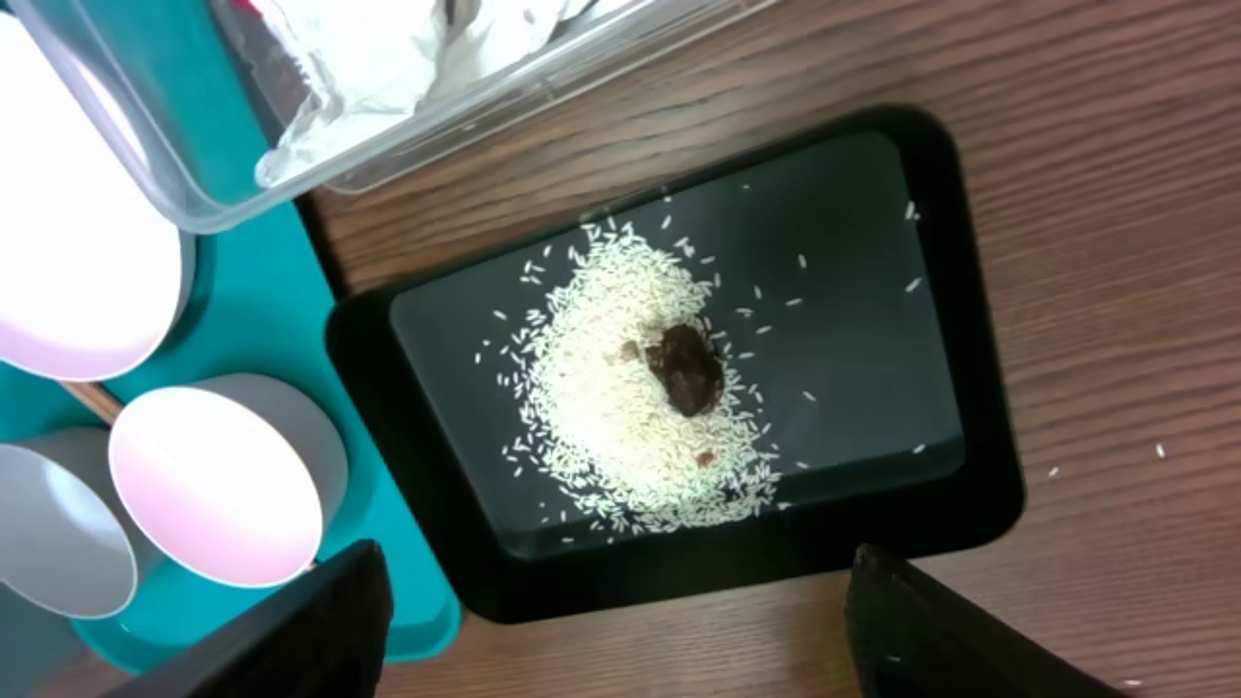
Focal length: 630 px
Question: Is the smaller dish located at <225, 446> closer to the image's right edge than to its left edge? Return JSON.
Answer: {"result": "no"}

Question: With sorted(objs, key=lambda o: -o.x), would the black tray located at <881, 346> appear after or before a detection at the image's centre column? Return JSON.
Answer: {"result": "before"}

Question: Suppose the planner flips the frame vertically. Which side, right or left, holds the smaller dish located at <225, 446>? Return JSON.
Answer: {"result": "left"}

